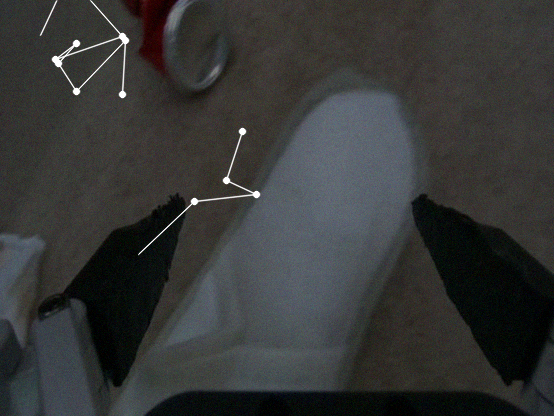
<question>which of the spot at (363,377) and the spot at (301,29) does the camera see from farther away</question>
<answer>spot at (301,29)</answer>
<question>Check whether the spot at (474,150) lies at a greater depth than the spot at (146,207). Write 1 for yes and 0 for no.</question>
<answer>0</answer>
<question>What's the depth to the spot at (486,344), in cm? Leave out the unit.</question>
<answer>8.2</answer>
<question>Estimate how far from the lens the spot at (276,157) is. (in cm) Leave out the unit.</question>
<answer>19.6</answer>
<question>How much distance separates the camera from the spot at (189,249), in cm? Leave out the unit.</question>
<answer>18.8</answer>
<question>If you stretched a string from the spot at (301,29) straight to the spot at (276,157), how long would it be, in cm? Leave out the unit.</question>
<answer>8.8</answer>
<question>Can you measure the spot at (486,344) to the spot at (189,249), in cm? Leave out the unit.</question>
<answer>16.1</answer>
